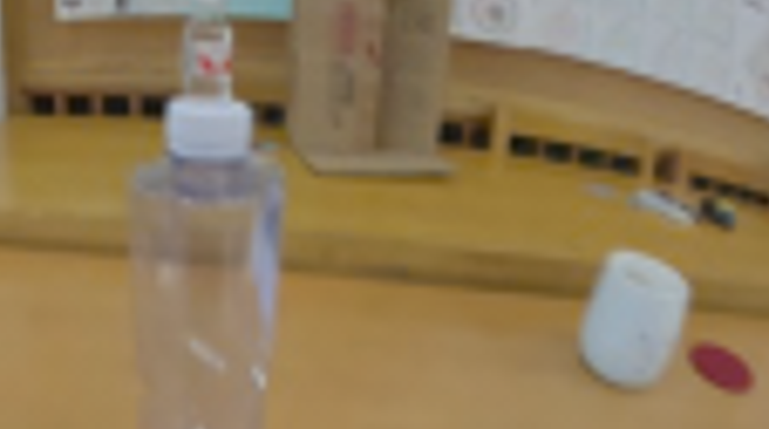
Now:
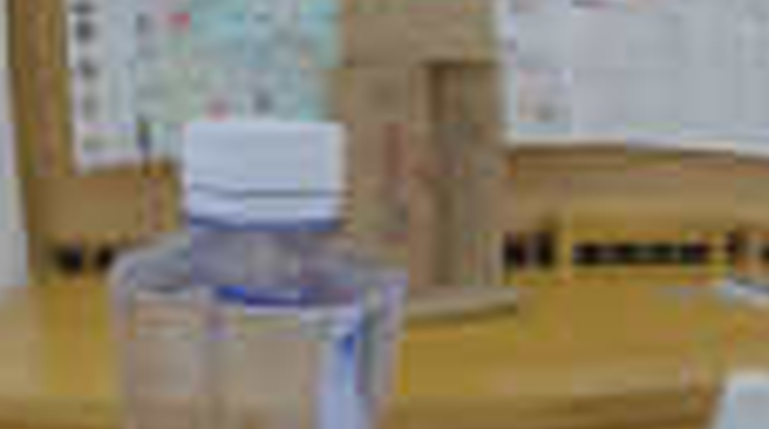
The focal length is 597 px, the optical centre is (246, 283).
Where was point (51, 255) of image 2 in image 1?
[25, 97]
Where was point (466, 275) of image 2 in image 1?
[402, 143]
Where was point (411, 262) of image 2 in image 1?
[354, 124]
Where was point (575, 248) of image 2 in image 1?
[509, 138]
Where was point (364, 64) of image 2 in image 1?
out of view
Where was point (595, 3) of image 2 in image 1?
out of view
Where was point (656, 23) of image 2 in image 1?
out of view
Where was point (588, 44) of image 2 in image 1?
out of view
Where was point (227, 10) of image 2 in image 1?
out of view
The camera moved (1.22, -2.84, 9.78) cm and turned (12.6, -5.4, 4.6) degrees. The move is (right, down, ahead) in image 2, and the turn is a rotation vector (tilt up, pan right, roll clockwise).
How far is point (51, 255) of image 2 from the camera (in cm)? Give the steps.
In image 1: (25, 97)
Lens distortion: too large to triangulate
Depth by eye: about 105.6 cm
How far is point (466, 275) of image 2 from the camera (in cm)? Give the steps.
In image 1: (402, 143)
Lens distortion: too large to triangulate
Depth by eye: about 76.2 cm
